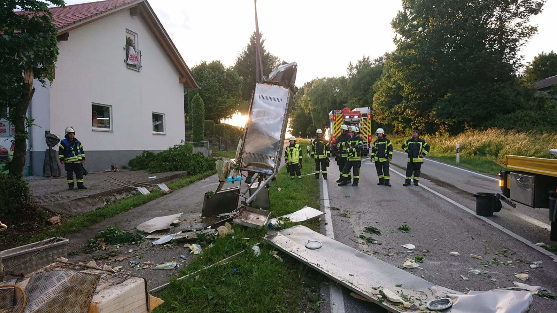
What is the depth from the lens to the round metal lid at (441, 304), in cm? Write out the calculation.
Edges: (427, 307), (453, 301)
Actual span across the line of sight: about 24.1 cm
Apparent span = sqrt((453 - 427)^2 + (307 - 301)^2) = 27 px
Focal length: about 310 px
Depth = focal length * actual span / apparent span = 310 * 24.1 / 27 = 276.7 cm
